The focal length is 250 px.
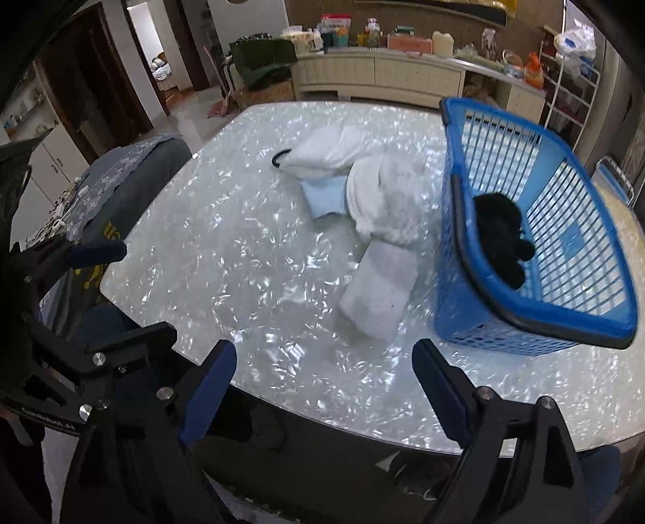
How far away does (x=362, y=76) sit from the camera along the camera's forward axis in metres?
1.171

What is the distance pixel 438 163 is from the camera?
1.076ft

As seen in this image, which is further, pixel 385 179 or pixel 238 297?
pixel 385 179

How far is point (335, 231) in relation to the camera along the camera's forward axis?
281 millimetres

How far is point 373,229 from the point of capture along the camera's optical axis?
24.9cm

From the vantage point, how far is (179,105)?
2185mm

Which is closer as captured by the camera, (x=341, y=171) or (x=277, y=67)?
(x=341, y=171)

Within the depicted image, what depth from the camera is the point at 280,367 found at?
0.700 feet

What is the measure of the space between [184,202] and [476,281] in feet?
1.368

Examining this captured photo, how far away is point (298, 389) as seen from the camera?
0.661 ft

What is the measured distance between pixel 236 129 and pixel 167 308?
0.424 m

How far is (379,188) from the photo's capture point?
279 millimetres

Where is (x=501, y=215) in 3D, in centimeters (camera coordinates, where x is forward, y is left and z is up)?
(19.8, -17.9, 6.0)

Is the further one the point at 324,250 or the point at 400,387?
the point at 324,250

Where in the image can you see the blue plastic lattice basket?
(580, 258)

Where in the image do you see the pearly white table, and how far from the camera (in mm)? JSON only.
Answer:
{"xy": [242, 258], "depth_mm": 280}

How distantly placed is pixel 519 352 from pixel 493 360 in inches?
1.16

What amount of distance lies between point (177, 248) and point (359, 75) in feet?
5.089

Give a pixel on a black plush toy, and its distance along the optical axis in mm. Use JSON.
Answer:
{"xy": [500, 238], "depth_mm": 184}

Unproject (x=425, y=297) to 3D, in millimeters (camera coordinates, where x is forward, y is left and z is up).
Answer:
(229, -99, -23)

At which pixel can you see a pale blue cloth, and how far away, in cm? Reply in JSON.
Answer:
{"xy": [325, 195], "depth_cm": 29.9}

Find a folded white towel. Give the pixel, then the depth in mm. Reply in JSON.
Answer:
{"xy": [381, 292], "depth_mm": 215}
